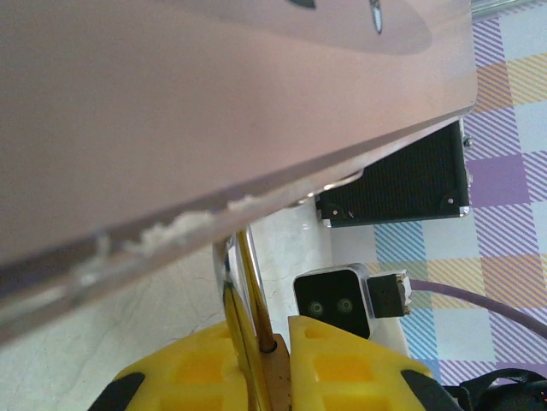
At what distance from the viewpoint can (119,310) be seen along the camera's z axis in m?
0.149

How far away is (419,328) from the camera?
2.000 feet

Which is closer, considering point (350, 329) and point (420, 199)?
point (350, 329)

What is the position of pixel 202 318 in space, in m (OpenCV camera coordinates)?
(-0.041, 0.070, 0.210)

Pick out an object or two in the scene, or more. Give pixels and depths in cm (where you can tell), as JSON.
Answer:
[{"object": "padlock", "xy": [274, 377], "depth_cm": 7.5}, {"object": "tin", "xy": [214, 103]}]

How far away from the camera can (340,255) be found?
0.677 m

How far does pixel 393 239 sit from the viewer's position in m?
0.646

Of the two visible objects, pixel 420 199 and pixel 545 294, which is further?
pixel 545 294

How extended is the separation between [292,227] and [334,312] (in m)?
0.218

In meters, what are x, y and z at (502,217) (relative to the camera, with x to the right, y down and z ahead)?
(0.413, 0.020, 0.585)

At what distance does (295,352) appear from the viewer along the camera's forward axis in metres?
0.070

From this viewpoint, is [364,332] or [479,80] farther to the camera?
[479,80]

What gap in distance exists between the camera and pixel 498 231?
58.5 cm

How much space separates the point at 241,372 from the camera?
6.3 cm

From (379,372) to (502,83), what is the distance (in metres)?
0.730

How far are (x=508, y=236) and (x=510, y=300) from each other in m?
0.109

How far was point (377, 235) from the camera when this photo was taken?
0.657m
